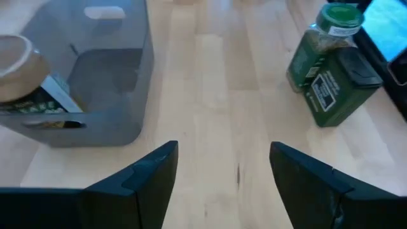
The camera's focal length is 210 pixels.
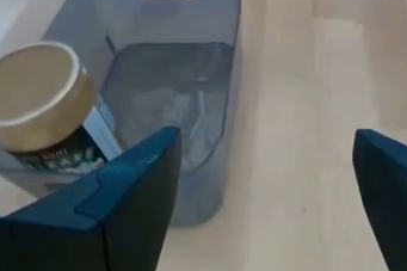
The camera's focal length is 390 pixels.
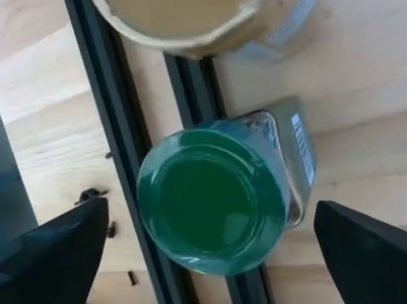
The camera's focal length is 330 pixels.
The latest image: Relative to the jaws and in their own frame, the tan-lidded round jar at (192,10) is 0.006m left, 0.063m up and 0.006m back.
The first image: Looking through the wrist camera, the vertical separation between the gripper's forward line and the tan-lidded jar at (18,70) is 0.035m up.
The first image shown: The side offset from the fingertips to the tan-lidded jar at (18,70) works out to 0.161m left.
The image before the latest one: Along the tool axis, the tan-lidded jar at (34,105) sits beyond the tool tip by 0.086m.
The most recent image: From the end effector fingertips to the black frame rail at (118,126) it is 0.127m.
